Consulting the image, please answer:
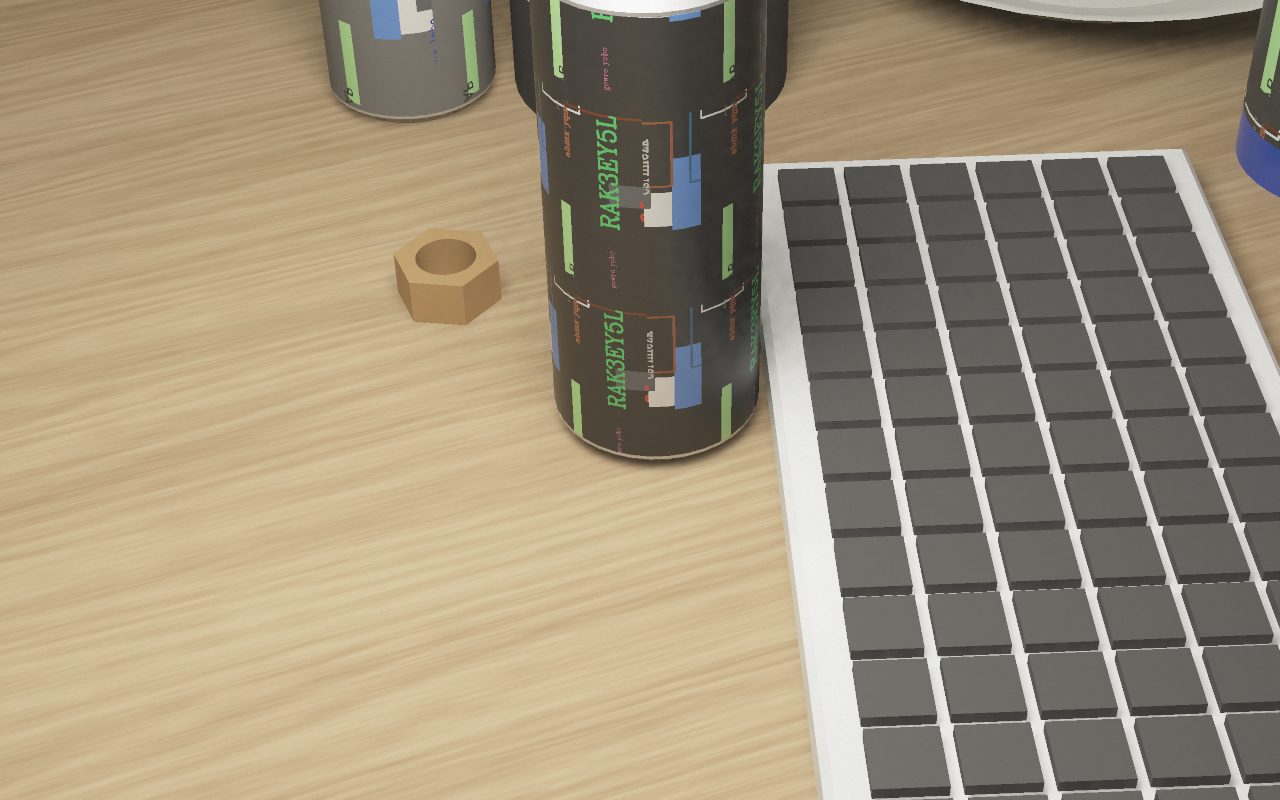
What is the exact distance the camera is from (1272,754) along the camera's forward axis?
41.6cm

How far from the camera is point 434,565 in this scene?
0.487 metres

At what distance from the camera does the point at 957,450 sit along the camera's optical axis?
489 mm

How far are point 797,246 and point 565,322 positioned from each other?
0.299 feet

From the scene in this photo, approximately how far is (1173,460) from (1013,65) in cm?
21.1

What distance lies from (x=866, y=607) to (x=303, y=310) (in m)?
0.197

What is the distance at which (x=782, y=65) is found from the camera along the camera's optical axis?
25.28 inches

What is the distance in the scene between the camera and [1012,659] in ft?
1.435

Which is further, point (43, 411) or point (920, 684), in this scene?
point (43, 411)

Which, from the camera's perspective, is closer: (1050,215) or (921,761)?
(921,761)

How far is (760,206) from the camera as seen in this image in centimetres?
48.3

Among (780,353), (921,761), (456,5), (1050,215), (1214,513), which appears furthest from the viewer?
(456,5)

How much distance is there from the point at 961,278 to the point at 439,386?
142 mm

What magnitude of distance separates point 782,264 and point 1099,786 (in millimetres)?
190

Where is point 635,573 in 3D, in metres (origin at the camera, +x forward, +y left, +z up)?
(0.484, 0.001, -0.041)

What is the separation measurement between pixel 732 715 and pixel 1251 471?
0.456 ft

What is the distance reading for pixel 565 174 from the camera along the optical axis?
0.464 meters

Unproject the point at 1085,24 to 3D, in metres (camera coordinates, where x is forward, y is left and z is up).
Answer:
(0.675, -0.148, 0.125)

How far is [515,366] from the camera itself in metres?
0.544

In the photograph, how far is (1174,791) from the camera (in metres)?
0.409

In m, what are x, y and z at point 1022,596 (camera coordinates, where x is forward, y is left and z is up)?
(0.452, -0.085, -0.044)

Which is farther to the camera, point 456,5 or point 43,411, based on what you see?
point 456,5

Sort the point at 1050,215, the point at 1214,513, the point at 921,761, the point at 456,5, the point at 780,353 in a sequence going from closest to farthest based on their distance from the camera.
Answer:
the point at 921,761, the point at 1214,513, the point at 780,353, the point at 1050,215, the point at 456,5
